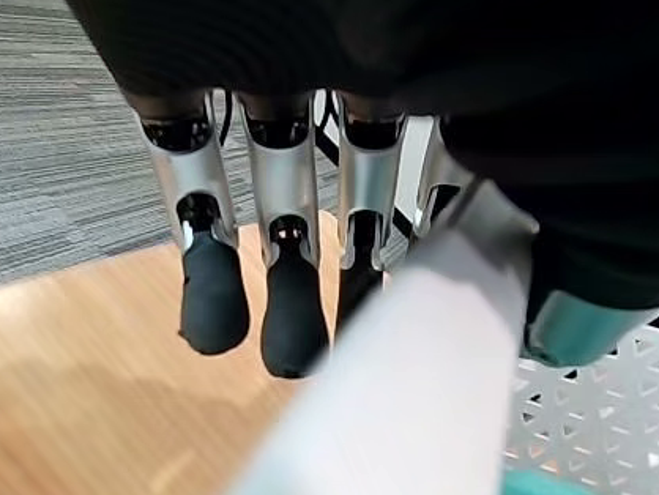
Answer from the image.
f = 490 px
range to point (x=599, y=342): 79 mm
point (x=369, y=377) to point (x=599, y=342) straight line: 44 mm
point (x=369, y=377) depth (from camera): 59 mm
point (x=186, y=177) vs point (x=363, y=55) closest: point (x=363, y=55)
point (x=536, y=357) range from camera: 85 mm
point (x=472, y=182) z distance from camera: 95 mm
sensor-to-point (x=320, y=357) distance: 97 mm
